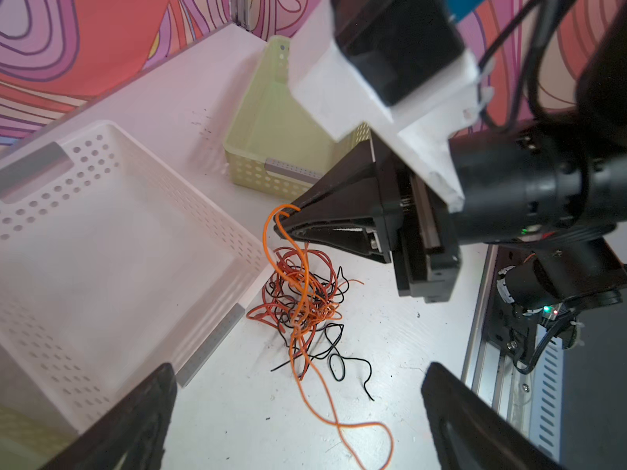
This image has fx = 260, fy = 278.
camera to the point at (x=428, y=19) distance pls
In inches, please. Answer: 2.6 in
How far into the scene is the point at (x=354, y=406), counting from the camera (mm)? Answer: 322 mm
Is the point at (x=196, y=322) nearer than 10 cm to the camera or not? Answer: No
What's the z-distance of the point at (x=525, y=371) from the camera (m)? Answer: 0.366 m
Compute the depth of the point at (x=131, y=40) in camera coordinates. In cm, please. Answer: 47.5 cm
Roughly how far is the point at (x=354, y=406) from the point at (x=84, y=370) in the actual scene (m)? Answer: 0.301 m
